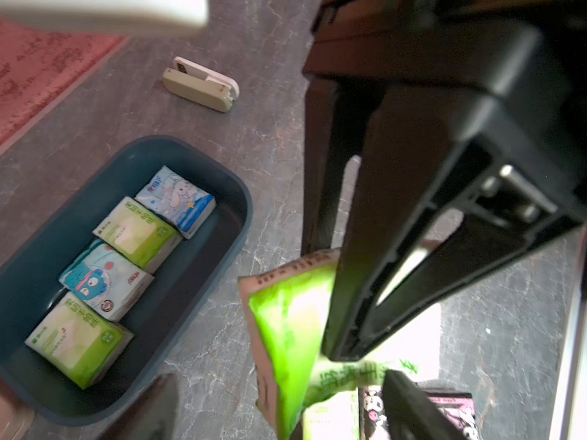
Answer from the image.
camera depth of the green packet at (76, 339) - 25 centimeters
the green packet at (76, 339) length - 8 centimeters
